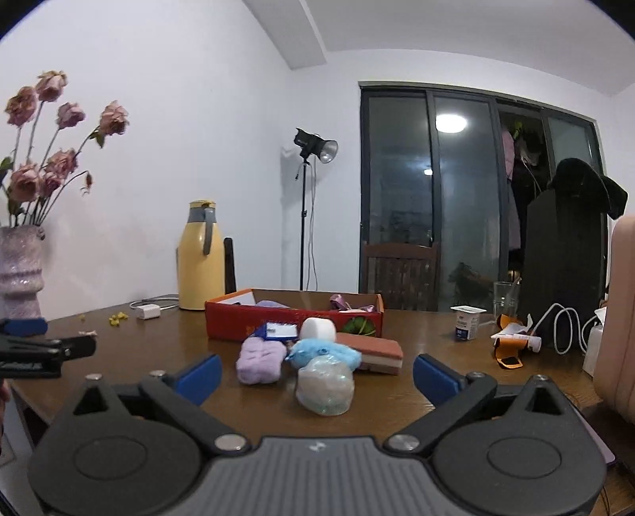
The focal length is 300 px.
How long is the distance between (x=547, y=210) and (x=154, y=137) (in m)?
1.239

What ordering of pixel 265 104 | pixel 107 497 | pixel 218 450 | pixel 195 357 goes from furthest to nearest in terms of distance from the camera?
pixel 265 104, pixel 195 357, pixel 218 450, pixel 107 497

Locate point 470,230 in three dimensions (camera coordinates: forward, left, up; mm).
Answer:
(2070, -1197, 448)

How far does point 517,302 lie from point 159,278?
1.203 m

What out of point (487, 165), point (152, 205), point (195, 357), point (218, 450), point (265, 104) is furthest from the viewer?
point (487, 165)

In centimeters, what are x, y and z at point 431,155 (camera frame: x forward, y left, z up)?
(205.8, -90.0, 105.0)

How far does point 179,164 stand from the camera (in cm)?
104.9

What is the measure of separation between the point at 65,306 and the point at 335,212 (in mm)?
1891

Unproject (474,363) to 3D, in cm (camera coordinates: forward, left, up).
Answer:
(42.3, -25.4, -12.4)

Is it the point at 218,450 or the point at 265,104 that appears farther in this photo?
the point at 265,104

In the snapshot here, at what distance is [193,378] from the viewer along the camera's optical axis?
0.105 metres

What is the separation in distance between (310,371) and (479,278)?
2.226 meters

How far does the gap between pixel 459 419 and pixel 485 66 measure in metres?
2.916

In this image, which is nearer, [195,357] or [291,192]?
[195,357]

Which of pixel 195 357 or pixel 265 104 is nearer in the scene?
pixel 195 357

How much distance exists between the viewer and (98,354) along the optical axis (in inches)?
15.42

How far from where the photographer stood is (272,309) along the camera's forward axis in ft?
1.663

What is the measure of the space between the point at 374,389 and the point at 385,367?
47 millimetres

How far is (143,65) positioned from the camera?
69.9 cm

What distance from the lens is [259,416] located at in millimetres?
282

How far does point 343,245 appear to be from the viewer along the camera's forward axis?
219.1 centimetres

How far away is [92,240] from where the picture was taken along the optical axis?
686 mm

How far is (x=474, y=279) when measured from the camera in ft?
6.938
